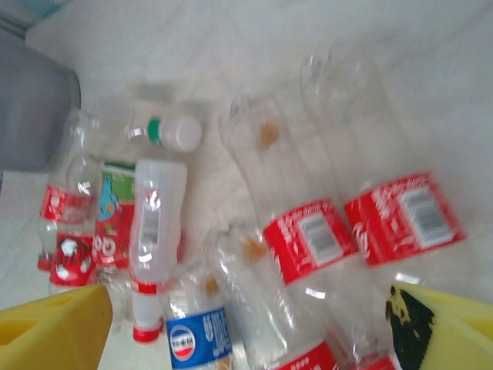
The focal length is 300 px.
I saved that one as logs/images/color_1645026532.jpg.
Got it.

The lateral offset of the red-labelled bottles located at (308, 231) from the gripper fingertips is 4.4 centimeters to the right.
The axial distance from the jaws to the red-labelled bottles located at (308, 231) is 10.8 centimeters.
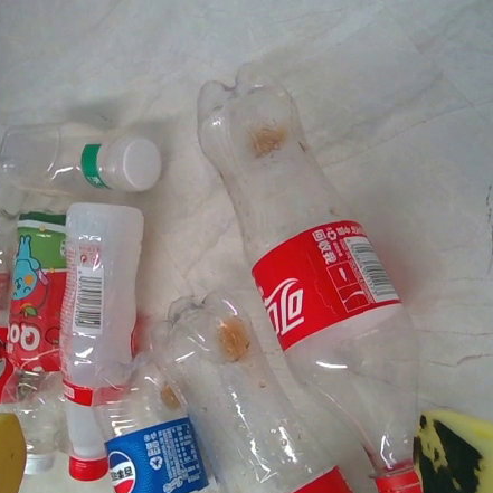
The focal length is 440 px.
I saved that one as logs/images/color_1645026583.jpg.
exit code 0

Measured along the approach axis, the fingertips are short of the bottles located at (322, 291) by 10.2 centimeters.
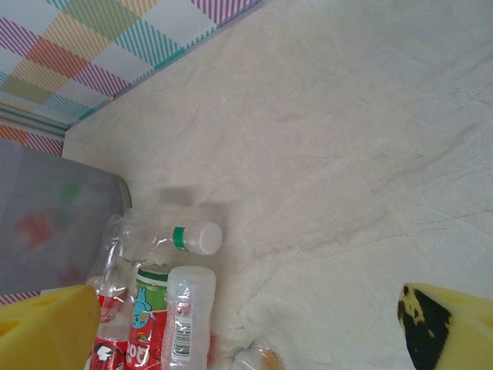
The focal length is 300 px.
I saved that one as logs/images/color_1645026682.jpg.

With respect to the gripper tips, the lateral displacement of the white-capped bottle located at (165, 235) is 10.2 centimeters to the left.
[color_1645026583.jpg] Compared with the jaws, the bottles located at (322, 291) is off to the right.
